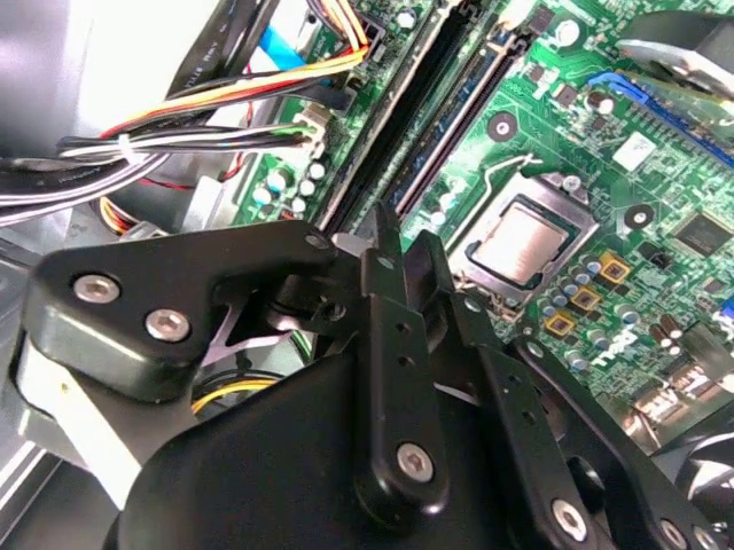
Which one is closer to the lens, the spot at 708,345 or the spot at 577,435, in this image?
the spot at 577,435
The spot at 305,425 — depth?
7.1cm
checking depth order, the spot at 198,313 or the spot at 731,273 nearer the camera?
the spot at 198,313
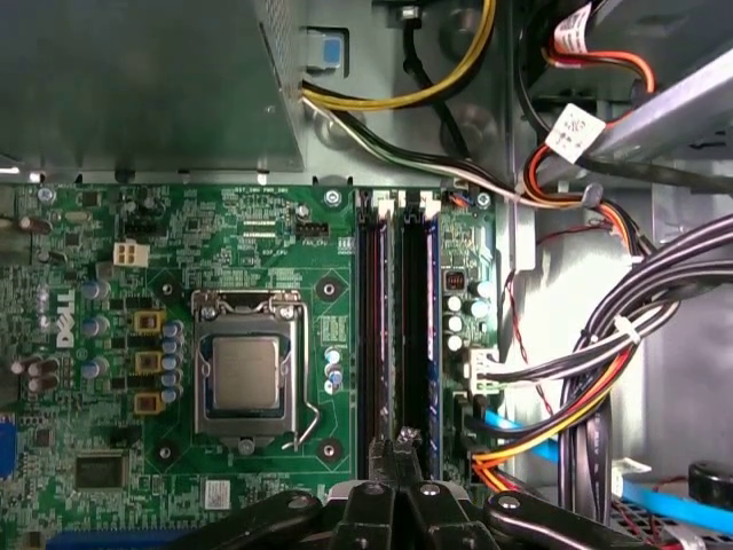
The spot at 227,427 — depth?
20.6cm
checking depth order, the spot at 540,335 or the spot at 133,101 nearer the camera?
the spot at 133,101
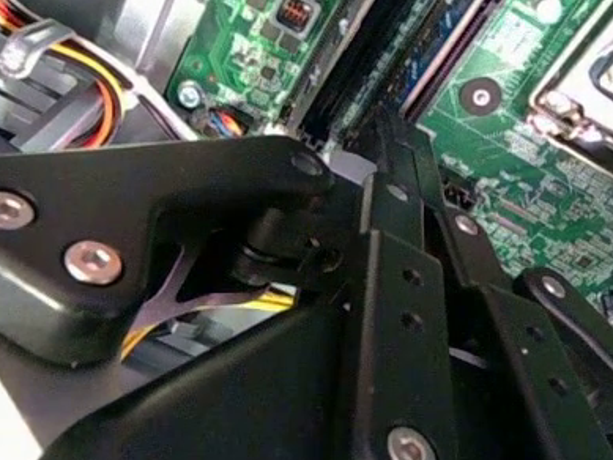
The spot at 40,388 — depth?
7.3cm
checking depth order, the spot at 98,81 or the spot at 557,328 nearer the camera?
the spot at 557,328
